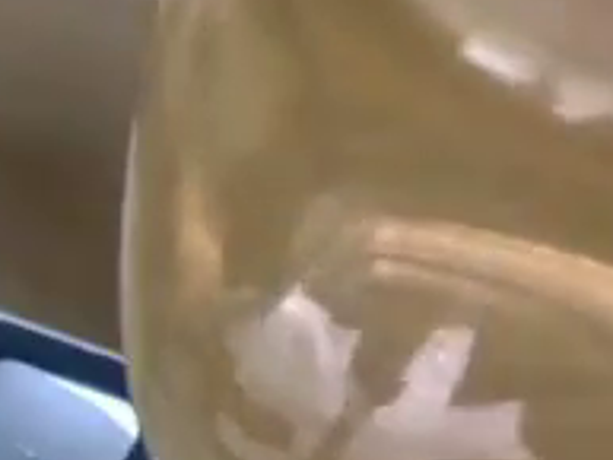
The estimated depth of the spot at (20, 436) from the camera is 0.36 m.
The camera depth at the spot at (112, 61) is 0.64 m.
In camera coordinates, the spot at (7, 163) has a depth of 0.57 m.
Measured from the camera, the spot at (65, 245) is 0.52 m away.
Looking through the camera, the spot at (77, 118) is about 0.60 m away.
The segment joining the spot at (112, 61) and the spot at (39, 106) has a length of 0.05 m.
The distance from the camera to the spot at (39, 106) is 0.61 m.
